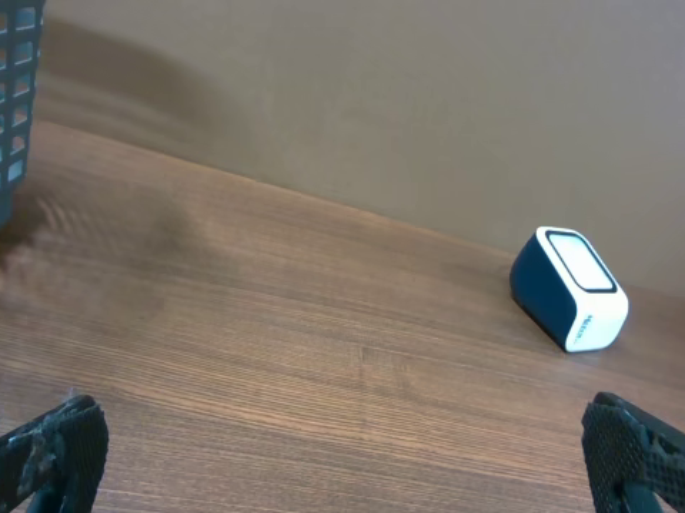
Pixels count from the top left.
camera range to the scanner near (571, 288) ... 46.8 cm
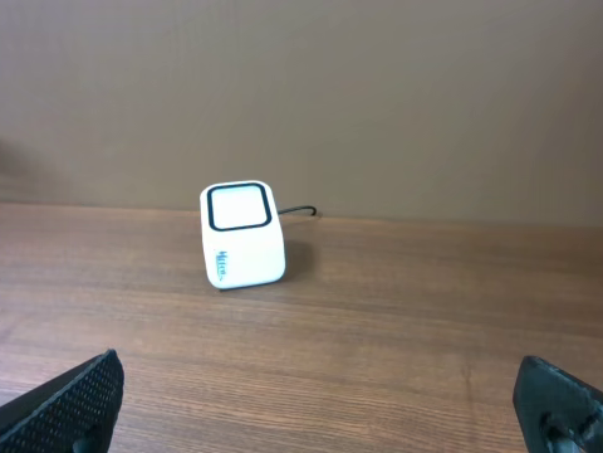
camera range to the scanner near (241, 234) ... 46.8 cm
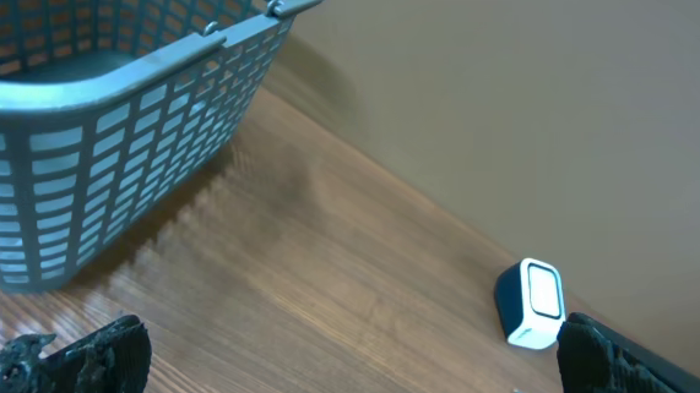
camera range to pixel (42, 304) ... 37.2 cm
